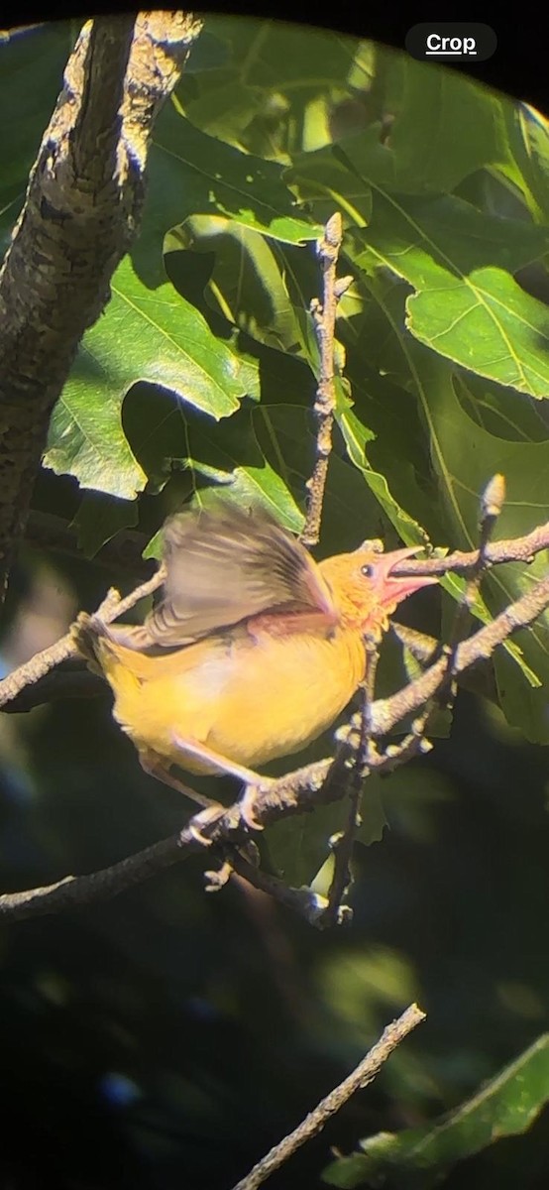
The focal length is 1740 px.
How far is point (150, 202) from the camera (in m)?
0.579
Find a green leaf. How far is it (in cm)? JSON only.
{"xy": [130, 359], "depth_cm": 59.3}
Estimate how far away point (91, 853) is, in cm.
62.5
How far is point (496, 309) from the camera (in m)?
0.584
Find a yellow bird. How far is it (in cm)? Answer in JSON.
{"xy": [244, 643], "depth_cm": 58.3}
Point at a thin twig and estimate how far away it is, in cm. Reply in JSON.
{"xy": [324, 369], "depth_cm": 59.1}
